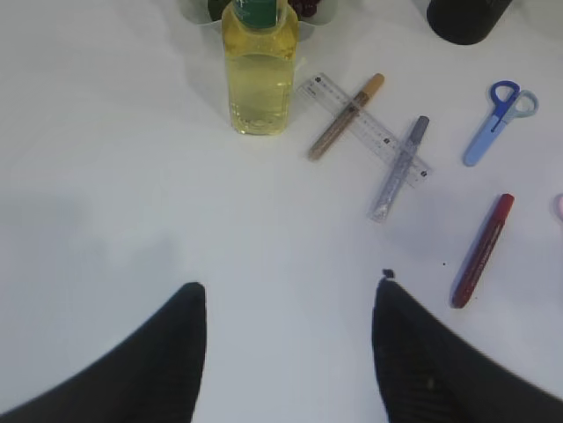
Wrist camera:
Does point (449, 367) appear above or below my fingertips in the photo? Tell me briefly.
In the photo, point (449, 367) is below the fingertips.
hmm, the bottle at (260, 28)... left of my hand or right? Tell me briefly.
Left, no doubt.
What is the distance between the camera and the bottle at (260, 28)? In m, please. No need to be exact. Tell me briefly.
Estimated at 0.32 m.
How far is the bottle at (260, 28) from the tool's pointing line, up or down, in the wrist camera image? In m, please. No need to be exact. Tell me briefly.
0.07 m up in the wrist view.
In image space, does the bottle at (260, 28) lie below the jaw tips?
No.
